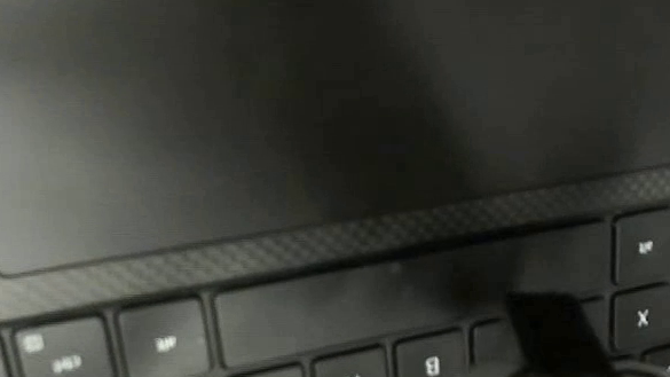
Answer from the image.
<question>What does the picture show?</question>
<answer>It is a blurry close-up of a dark laptop seen upside down, with part of its keyboard, a large smooth touchpad area and a dark tip reaching in from the bottom edge.</answer>
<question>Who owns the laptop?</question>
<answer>The photo doesn't show who owns it, so I can't tell.</answer>
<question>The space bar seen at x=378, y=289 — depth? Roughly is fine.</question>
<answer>18 centimetres</answer>
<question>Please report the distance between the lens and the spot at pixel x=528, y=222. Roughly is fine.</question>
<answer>19 centimetres</answer>
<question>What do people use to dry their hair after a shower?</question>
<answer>A towel or hair dryer</answer>
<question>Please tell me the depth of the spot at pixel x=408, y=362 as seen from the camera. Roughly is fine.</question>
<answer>19 centimetres</answer>
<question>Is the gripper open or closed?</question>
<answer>I can't tell, because only a dark, blurry tip is visible at the bottom edge.</answer>
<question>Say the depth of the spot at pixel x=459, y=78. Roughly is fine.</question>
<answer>17 centimetres</answer>
